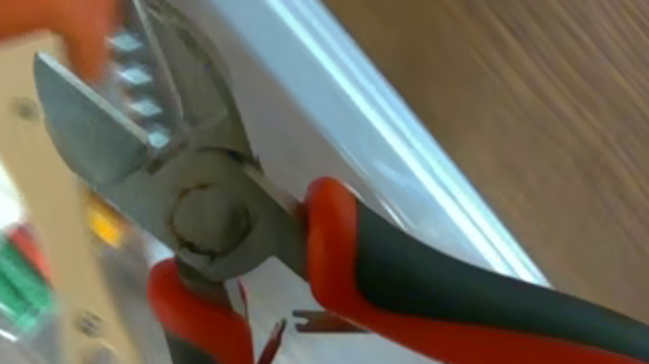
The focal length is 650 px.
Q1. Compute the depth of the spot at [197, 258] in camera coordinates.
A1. 78 millimetres

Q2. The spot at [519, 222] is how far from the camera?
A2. 294 millimetres

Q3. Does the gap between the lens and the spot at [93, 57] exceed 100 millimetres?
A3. yes

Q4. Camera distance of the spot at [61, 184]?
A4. 213 millimetres

